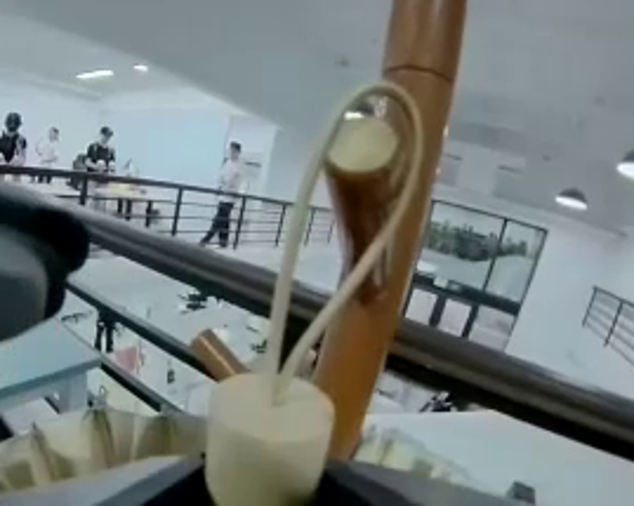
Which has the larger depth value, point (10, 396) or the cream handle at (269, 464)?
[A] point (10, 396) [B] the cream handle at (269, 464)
A

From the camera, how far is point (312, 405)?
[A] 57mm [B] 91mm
B

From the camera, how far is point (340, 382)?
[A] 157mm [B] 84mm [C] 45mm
A

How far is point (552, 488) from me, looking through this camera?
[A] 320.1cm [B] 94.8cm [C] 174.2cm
C

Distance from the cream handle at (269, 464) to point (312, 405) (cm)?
1.9cm

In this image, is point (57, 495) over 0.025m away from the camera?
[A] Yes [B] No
A

